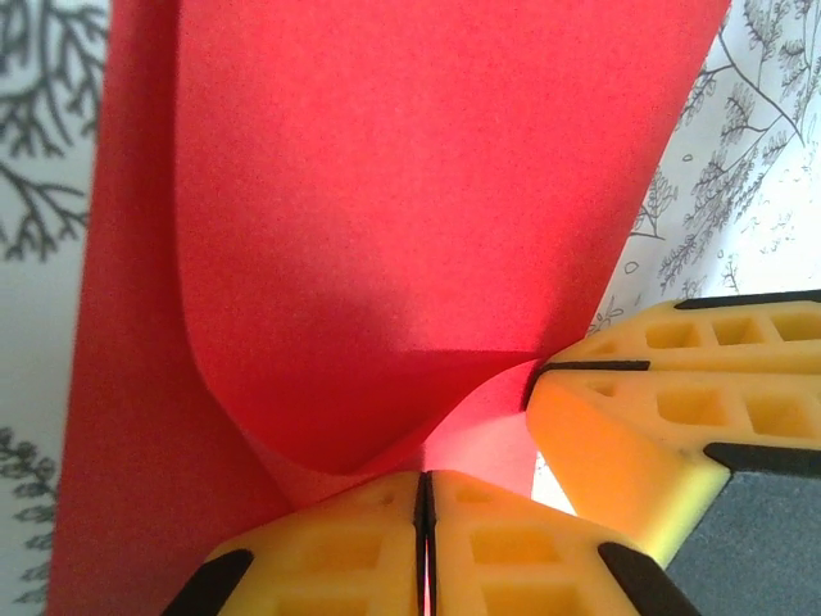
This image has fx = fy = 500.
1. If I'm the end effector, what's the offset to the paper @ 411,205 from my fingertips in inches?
Left: 0.1 inches; up: 2.2 inches; back: 0.1 inches
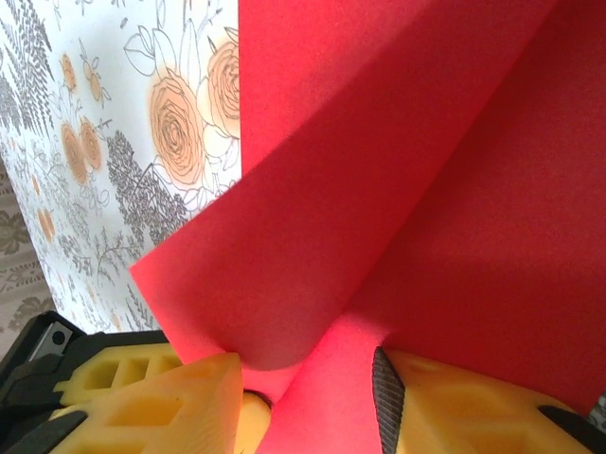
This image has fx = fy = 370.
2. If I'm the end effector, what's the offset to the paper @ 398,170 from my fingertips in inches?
Right: 0.6 inches; up: 2.0 inches; back: 0.0 inches
